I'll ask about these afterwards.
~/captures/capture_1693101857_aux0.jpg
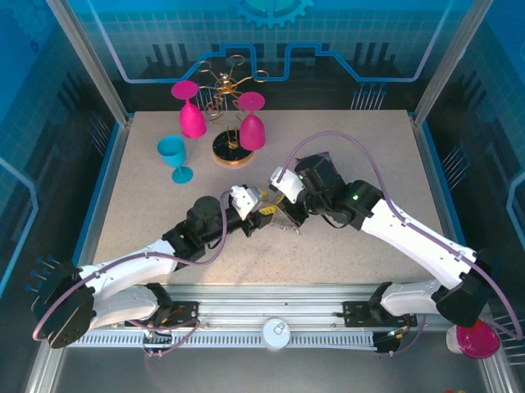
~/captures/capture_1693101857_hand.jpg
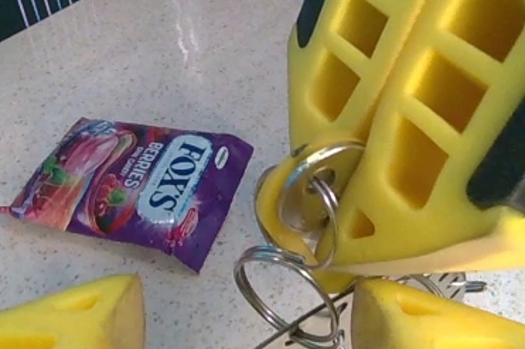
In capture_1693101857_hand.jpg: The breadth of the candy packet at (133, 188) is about 149 millimeters.
